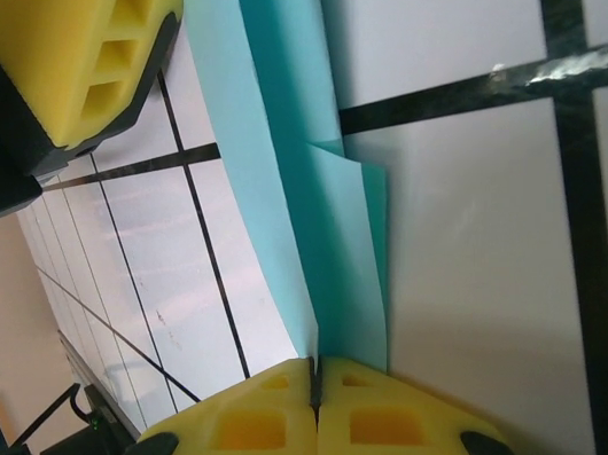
- What's the depth to point x=297, y=408? [centimeters] Round it. Digits only.
= 7
- Order point x=295, y=312 and point x=197, y=141 by distance to the camera: which is closest?
= point x=295, y=312
- how far between point x=248, y=258 and point x=297, y=408
[centimeters] Round it. Digits only.
= 5
- Point x=210, y=165 closer than point x=425, y=315? Answer yes or no.
= no
- Range to point x=296, y=96? [centimeters] Round it. Digits only.
= 7
- What's the range from the camera to point x=248, y=258? [centimeters] Round it. Digits only.
= 11
